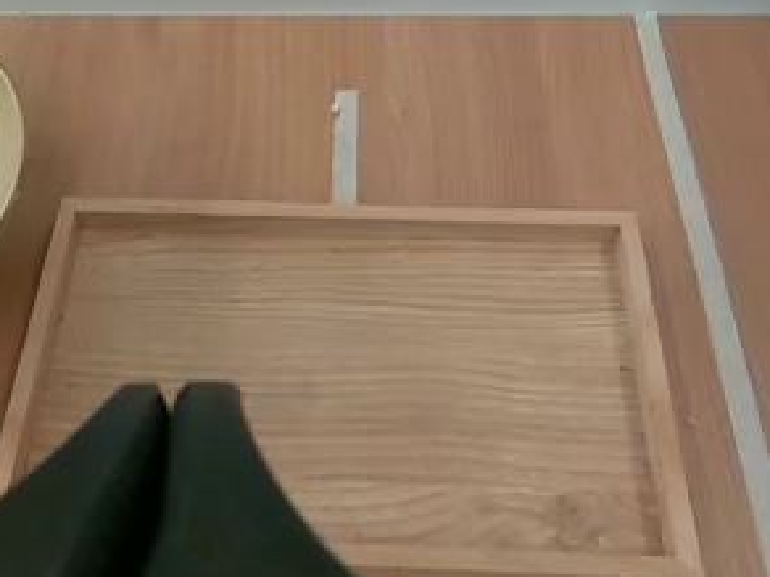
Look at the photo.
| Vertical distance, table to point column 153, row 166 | 0.0 cm |
